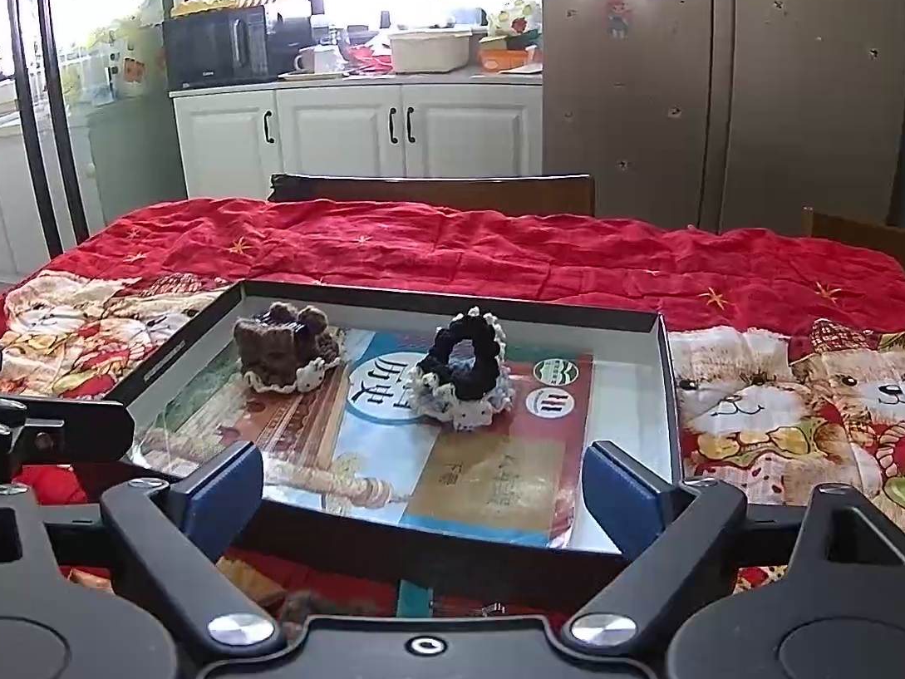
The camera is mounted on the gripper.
- Not the pixel distance, the real one: how far is the brown fuzzy hair clip seen at column 283, row 350 from the shallow black tray seen at column 429, row 553?
- 0.183 m
- Could you tell me whether the brown fuzzy hair clip would fit into a gap 0.13 m wide?
- yes
- Estimate the camera's range to the brown fuzzy hair clip.
- 0.384 m
- From the camera, how far is the shallow black tray?
- 0.244 m
